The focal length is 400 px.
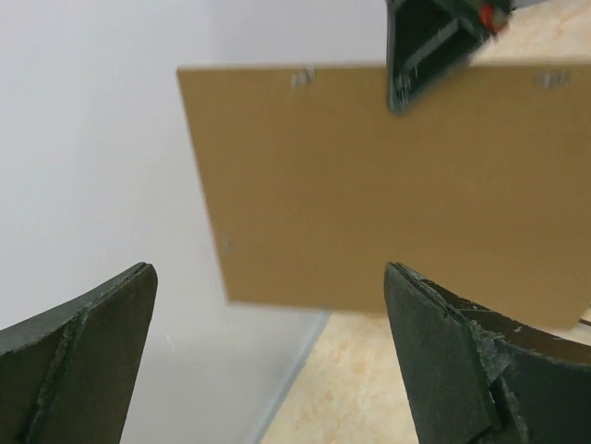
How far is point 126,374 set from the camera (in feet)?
0.382

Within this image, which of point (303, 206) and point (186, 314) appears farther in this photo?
point (186, 314)

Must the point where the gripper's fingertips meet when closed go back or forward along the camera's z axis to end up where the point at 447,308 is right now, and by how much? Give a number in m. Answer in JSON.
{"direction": "back", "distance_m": 0.046}

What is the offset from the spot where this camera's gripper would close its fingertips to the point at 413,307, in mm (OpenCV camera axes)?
(45, 6, -27)

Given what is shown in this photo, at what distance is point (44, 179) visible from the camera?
51.7 centimetres

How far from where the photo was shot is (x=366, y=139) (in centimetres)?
34.0

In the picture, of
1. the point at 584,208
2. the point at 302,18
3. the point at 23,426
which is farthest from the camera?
the point at 302,18

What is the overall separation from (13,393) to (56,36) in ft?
1.889

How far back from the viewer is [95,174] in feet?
1.802

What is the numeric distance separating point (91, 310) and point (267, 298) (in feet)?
1.312

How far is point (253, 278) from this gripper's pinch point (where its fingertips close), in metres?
0.326

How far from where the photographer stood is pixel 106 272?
1.898 ft

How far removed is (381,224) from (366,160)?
7.5 centimetres

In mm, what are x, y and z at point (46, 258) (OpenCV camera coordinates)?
(-349, 51, 533)

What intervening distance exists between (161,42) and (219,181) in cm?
31.5

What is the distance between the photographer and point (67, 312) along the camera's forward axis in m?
0.092

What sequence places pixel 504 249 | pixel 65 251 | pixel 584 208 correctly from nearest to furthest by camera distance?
pixel 584 208
pixel 504 249
pixel 65 251

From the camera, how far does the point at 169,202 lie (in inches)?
24.09

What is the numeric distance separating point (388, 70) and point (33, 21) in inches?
18.27

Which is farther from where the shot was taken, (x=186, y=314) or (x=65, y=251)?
(x=186, y=314)

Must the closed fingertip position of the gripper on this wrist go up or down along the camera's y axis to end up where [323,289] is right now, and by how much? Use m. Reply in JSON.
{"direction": "down", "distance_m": 0.060}

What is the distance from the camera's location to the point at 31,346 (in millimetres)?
71

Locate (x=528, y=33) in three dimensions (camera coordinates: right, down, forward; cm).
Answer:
(44.0, -35.6, 77.9)

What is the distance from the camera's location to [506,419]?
7.6 cm

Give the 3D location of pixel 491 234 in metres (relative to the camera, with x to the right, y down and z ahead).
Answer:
(0.186, 0.012, 0.391)

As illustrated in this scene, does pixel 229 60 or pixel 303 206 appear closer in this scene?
pixel 303 206

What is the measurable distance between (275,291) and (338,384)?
291 mm
